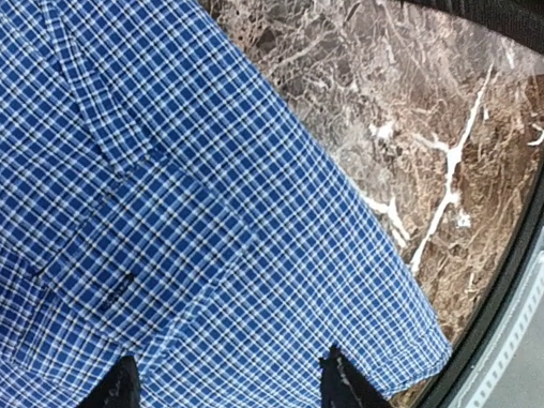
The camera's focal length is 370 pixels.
From the fingertips, the distance to the pocket at [162, 237] comes to 2 inches.
